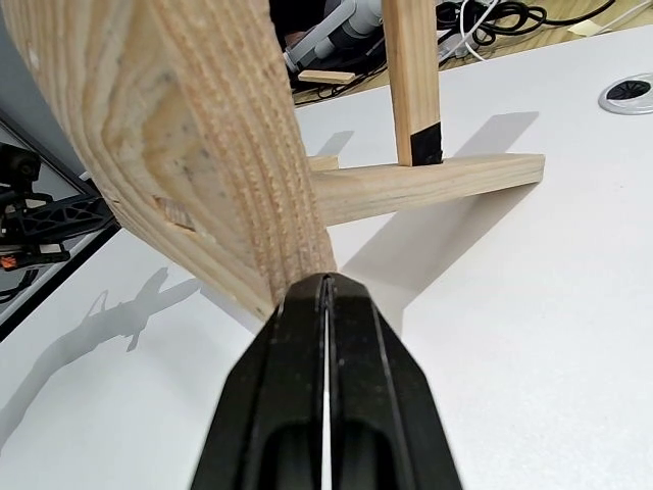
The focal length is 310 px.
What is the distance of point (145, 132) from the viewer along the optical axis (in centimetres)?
10.5

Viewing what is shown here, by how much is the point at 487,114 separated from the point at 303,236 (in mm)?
296

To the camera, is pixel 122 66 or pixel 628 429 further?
pixel 628 429

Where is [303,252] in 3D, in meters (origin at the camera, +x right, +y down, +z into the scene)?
(-0.008, -0.004, 0.103)

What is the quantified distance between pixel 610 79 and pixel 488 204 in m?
0.167

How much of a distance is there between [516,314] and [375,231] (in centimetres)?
13.1

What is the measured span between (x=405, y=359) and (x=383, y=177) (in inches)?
4.17

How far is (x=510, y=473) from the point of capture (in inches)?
5.12

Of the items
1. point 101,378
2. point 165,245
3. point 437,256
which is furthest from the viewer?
point 101,378

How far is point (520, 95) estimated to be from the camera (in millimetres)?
301

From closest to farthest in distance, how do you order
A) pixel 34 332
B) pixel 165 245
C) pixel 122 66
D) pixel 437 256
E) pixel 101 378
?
pixel 122 66, pixel 165 245, pixel 437 256, pixel 101 378, pixel 34 332

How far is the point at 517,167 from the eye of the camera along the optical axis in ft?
0.661

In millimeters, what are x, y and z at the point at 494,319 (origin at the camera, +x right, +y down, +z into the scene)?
(94, 31, 173)

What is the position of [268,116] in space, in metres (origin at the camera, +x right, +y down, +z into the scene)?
(-0.016, -0.041, 0.086)

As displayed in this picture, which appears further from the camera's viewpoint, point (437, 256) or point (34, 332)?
point (34, 332)

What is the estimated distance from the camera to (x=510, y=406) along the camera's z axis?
14.5cm

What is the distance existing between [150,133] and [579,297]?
207 millimetres

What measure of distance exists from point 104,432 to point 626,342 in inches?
14.45

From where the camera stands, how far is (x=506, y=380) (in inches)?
5.99

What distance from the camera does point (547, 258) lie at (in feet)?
0.597

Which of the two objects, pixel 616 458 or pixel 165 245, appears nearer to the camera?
pixel 616 458

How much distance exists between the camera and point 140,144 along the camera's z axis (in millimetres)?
116

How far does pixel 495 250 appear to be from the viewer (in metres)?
0.201
